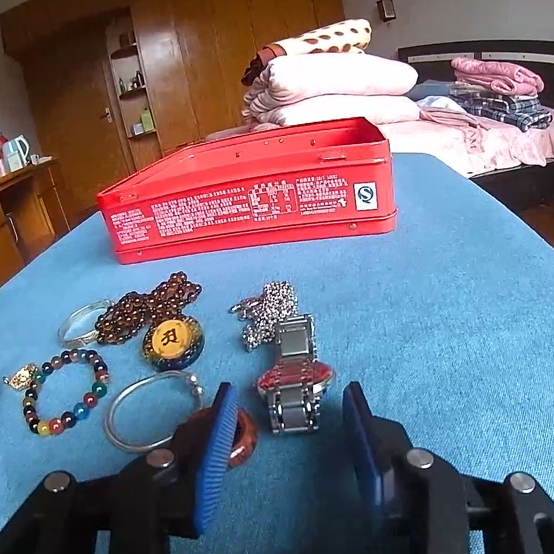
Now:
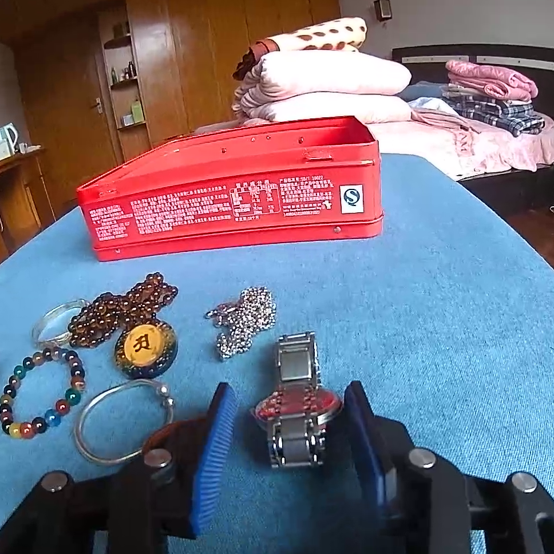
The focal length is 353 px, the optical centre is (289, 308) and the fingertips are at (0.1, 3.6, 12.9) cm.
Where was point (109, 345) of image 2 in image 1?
[137, 341]
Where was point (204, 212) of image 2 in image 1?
[223, 213]
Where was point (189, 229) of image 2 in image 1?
[210, 230]
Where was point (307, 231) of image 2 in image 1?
[324, 228]
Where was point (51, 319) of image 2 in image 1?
[77, 320]
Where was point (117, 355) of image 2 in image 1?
[145, 349]
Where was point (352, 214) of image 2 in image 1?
[367, 211]
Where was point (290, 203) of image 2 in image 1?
[306, 202]
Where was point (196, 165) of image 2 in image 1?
[213, 168]
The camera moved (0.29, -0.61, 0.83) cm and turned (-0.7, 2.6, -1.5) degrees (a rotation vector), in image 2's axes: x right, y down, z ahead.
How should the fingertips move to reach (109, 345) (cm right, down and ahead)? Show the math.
Match in image 1: (137, 341)
Lens distortion: too large to triangulate
Depth by eye ≈ 17.6 cm
Right of the camera ≈ -9.9 cm
Down from the camera ≈ 2.1 cm
Offset = (right, down, depth) − fingertips = (-9.9, 2.1, 17.6) − (0.1, 3.6, 12.9) = (-10.0, -1.5, 4.7) cm
Would the fingertips close on that exact spot? no
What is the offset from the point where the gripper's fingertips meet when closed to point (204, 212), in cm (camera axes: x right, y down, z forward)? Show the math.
Match in image 1: (223, 213)
Lens distortion: small
With the camera's turn undone = (223, 213) rotated by (0.7, -2.6, 1.5) degrees = (209, 206)
Disparity in y = 206 − 212 = -6 px, too small to triangulate
Depth by eye ≈ 24.3 cm
Right of the camera ≈ -6.2 cm
Down from the camera ≈ -6.9 cm
Offset = (right, down, depth) − fingertips = (-6.2, -6.9, 24.3) − (0.1, 3.6, 12.9) = (-6.3, -10.5, 11.4) cm
Would the fingertips close on that exact spot? no
